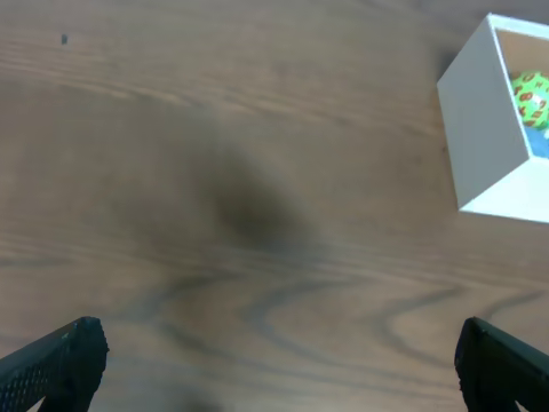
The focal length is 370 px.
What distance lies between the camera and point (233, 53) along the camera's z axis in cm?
44.8

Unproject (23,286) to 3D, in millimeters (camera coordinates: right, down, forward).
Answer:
(-204, 65, 299)

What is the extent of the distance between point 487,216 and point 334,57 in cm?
26.2

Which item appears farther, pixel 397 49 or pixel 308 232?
pixel 397 49

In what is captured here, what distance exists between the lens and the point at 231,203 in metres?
0.359

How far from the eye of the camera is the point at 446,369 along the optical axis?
31.9 centimetres

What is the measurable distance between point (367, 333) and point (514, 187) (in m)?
0.193

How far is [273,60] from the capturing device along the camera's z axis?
0.452m

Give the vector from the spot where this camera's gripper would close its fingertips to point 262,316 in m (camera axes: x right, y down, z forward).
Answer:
(-0.010, 0.060, 0.221)

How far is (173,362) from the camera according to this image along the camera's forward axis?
29.1 cm

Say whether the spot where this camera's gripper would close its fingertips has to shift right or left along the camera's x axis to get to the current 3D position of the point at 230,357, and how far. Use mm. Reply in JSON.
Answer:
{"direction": "left", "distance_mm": 35}

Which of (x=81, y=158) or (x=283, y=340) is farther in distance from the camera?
(x=81, y=158)

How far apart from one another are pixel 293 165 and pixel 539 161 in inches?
8.56

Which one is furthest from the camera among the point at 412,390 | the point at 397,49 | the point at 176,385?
the point at 397,49

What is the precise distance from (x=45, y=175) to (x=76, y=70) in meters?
0.133

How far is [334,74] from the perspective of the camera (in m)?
0.456

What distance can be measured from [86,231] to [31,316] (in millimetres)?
78

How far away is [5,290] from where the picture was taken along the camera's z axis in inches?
11.65

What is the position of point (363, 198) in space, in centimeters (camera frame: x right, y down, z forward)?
(9.1, -0.8, 38.4)

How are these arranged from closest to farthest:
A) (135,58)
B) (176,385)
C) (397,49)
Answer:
(176,385)
(135,58)
(397,49)

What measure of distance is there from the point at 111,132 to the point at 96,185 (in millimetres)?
63

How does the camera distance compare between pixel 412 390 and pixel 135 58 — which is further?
pixel 135 58

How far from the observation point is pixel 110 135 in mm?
373

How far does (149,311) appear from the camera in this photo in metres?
0.305

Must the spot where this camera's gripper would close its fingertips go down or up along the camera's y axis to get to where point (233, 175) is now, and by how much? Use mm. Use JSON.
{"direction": "up", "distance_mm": 64}

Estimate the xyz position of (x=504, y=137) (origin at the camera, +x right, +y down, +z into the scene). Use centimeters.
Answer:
(21.0, -6.2, 33.5)

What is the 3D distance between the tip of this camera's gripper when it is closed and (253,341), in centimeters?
22.6
